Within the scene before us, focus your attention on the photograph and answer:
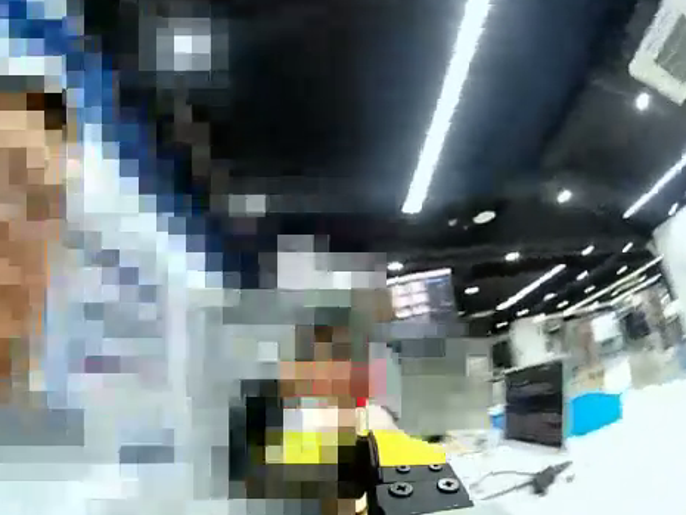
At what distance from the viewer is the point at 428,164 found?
2.371 meters

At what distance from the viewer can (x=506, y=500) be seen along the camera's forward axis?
385 millimetres

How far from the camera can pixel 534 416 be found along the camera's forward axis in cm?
63.3

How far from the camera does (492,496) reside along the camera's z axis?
424 millimetres

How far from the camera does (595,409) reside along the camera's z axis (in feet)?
2.010

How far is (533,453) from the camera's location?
587 mm

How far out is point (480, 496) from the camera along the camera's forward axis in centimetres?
44.0

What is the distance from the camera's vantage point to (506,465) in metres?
0.581

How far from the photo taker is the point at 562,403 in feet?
1.736
